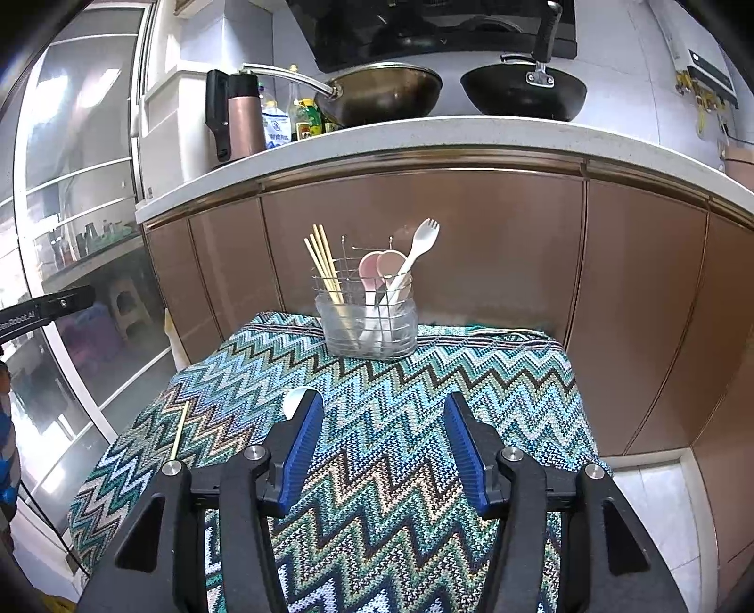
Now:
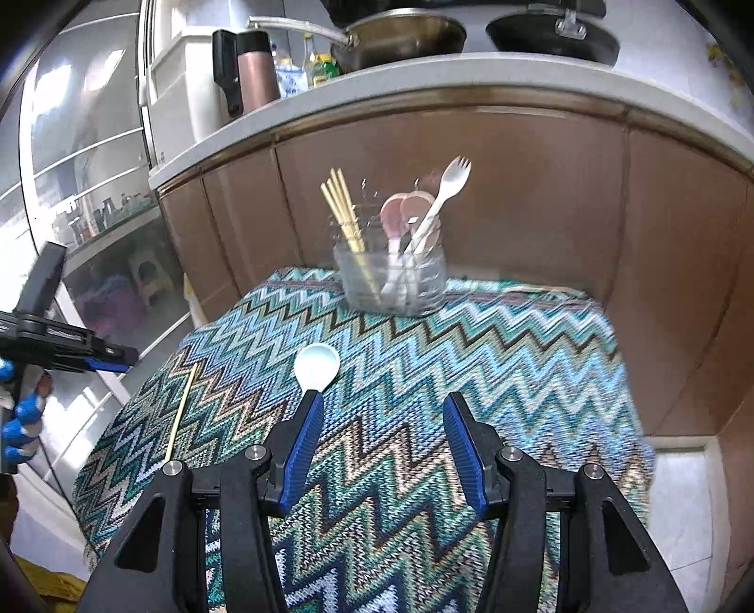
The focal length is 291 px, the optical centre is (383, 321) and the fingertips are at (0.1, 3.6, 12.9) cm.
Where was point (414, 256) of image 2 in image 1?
[388, 307]
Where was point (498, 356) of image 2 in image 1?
[465, 393]
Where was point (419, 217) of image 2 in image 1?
[393, 273]
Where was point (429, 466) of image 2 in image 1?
[407, 489]
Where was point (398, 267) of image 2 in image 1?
[374, 317]
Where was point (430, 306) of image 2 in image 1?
[403, 351]
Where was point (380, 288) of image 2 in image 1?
[358, 335]
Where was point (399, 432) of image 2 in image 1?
[379, 461]
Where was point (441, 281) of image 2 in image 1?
[413, 329]
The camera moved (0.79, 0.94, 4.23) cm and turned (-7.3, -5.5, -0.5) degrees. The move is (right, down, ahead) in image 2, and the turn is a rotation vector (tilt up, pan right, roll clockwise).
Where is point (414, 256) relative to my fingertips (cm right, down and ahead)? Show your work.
In image 1: (388, 307)
Lens distortion: too large to triangulate
Depth by eye ≈ 32.7 cm
Right of the camera ≈ 3.6 cm
Down from the camera ≈ -7.5 cm
Offset = (right, down, depth) - fingertips = (3.6, -7.5, 32.7) - (0.1, 3.6, 12.9) = (3.5, -11.1, 19.8) cm
Would the fingertips close on that exact spot? no
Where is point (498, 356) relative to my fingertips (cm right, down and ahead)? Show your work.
In image 1: (465, 393)
Lens distortion: small
Without the rotation = (465, 393) rotated by (7.3, 5.5, 0.5) degrees = (493, 357)
Disparity in x = 493 - 498 = -5 px, too small to triangulate
Depth by eye ≈ 29.4 cm
Right of the camera ≈ 12.4 cm
Down from the camera ≈ 3.7 cm
Offset = (right, down, depth) - fingertips = (12.4, 3.7, 29.4) - (0.1, 3.6, 12.9) = (12.3, 0.1, 16.5) cm
Would the fingertips close on that exact spot? no
